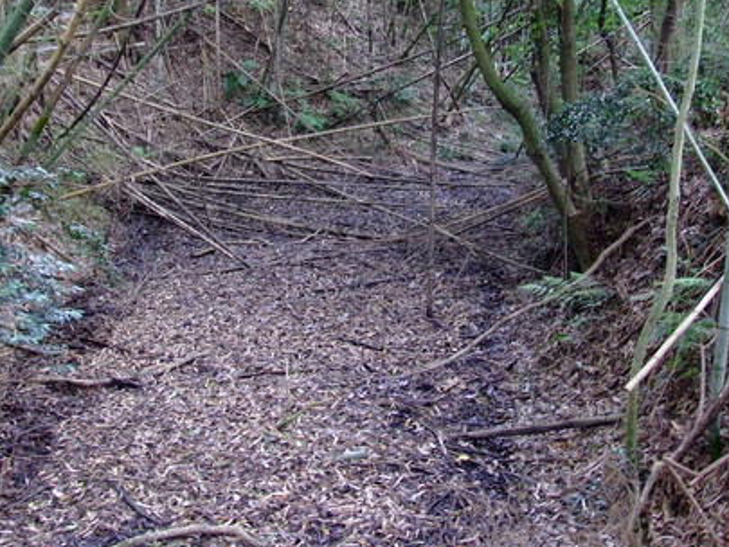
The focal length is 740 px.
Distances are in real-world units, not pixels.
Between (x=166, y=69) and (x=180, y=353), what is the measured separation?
4.83m

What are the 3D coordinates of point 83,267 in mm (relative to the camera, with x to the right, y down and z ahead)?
(-1935, -46, 5048)

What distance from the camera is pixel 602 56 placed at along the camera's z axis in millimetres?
5586

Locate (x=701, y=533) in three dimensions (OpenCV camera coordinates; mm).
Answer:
(931, 718, 2106)

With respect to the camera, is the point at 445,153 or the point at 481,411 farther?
the point at 445,153

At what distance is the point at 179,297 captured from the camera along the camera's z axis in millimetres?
4782

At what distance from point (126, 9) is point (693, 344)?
6.53 meters

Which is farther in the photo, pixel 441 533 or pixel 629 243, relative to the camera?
pixel 629 243

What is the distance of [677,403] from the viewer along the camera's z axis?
9.05ft

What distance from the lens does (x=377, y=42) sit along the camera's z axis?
9970mm

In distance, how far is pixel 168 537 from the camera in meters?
2.51

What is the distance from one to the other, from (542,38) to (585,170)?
95 cm

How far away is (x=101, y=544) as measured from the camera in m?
2.48

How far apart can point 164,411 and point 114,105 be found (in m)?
4.43

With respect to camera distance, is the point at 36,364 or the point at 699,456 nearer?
the point at 699,456

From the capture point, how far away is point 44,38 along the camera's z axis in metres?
3.20

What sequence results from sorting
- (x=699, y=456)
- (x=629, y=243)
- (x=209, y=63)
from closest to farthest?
(x=699, y=456) → (x=629, y=243) → (x=209, y=63)

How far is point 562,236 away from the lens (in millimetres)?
4543

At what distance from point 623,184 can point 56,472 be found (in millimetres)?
3242

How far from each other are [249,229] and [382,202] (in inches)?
48.8

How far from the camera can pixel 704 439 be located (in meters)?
2.43

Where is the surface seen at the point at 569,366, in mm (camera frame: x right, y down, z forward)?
(984, 442, 3603)

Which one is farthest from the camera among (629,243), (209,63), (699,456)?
(209,63)
